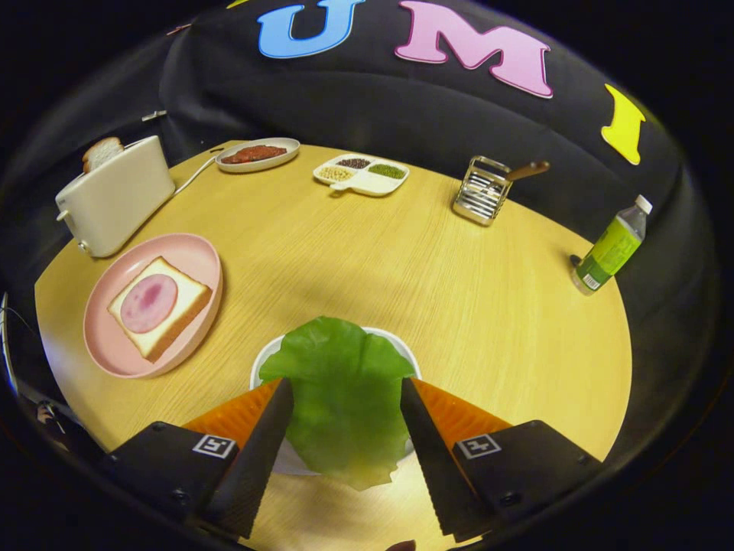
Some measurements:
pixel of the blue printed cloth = not visible
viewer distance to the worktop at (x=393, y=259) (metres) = 0.298
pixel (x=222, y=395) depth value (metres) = 0.167
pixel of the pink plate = (x=199, y=253)
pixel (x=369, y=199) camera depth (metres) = 0.389
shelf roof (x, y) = not in frame
